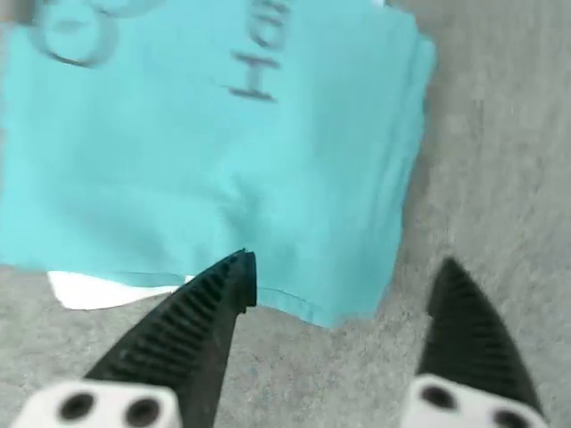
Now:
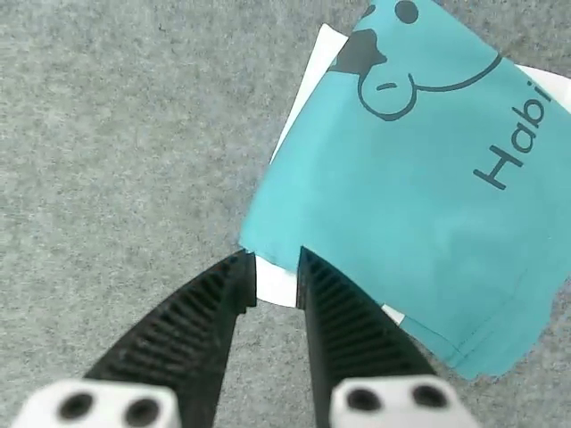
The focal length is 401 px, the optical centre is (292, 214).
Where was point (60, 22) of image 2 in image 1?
out of view
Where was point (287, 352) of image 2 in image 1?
hidden
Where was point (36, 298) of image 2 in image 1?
out of view
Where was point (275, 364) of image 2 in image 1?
hidden
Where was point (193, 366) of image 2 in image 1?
on the gripper
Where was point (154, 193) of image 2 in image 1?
out of view
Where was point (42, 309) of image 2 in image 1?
out of view
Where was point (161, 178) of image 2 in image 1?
out of view
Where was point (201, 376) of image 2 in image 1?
on the gripper
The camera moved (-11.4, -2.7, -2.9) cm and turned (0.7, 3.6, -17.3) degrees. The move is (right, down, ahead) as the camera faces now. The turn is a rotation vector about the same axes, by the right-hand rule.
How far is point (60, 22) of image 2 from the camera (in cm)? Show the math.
In image 1: out of view, so can't triangulate
Estimated depth ≈ 21.5 cm
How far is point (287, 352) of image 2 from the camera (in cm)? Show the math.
In image 1: hidden, so can't triangulate
Estimated depth ≈ 25.5 cm
